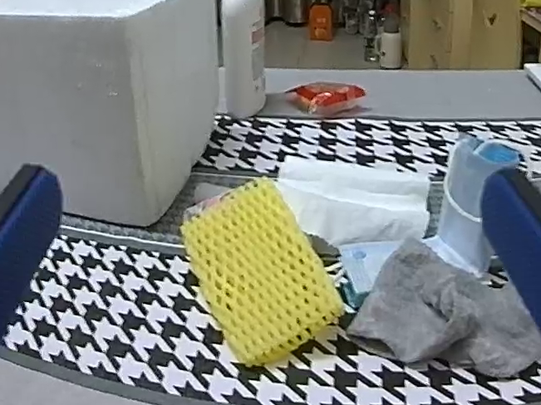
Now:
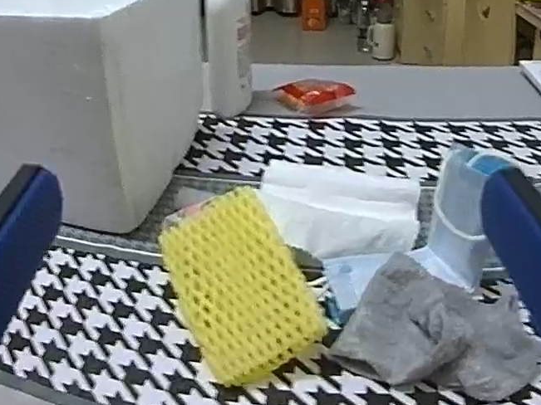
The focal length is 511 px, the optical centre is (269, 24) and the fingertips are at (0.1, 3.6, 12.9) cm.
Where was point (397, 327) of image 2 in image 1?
[410, 308]
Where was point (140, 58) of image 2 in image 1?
[164, 57]
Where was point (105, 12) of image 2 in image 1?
[130, 12]
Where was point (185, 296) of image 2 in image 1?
[207, 282]
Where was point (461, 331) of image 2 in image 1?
[471, 310]
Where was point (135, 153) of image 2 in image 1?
[156, 149]
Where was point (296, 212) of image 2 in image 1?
[311, 202]
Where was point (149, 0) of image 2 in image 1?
[171, 1]
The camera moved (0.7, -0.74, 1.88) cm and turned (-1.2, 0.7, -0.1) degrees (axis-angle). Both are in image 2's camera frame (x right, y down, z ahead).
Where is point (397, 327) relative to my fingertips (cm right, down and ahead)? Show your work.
Match in image 1: (410, 308)
Lens distortion: too large to triangulate
Depth by eye ≈ 22.1 cm
Right of the camera ≈ 6.5 cm
Down from the camera ≈ 15.4 cm
From the fingertips = (right, down, depth) - fingertips = (6.5, 15.4, 22.1) - (0.1, 3.6, 12.9) = (6.4, 11.8, 9.2) cm
Is that point where the fingertips would close? no
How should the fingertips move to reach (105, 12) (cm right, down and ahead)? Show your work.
Match in image 1: (130, 12)
Lens distortion: too large to triangulate
Depth by eye ≈ 29.7 cm
Right of the camera ≈ -9.9 cm
Down from the camera ≈ -0.7 cm
From the fingertips = (right, down, depth) - fingertips = (-9.9, -0.7, 29.7) - (0.1, 3.6, 12.9) = (-10.0, -4.3, 16.8) cm
Is that point where the fingertips would close? no
